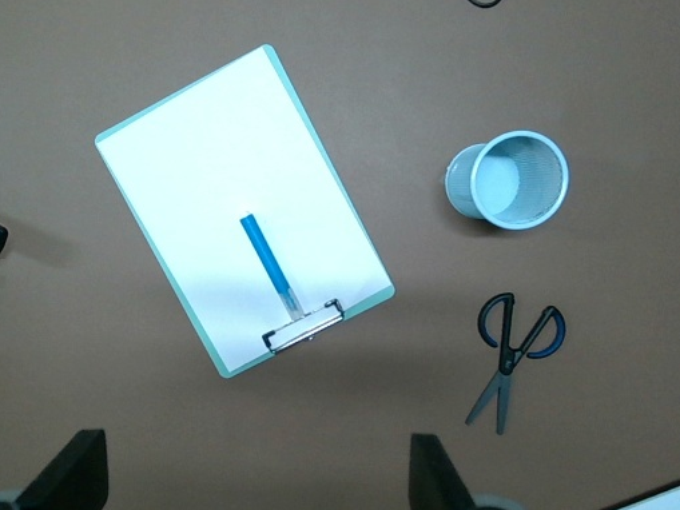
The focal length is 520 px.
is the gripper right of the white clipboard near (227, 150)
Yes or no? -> Yes
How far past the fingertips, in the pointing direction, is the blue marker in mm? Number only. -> 413
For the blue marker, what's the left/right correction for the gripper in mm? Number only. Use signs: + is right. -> +6
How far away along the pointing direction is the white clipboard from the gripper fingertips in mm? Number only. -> 423
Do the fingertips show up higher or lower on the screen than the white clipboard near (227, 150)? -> Lower
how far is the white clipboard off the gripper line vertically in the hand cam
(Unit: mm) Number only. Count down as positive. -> -131
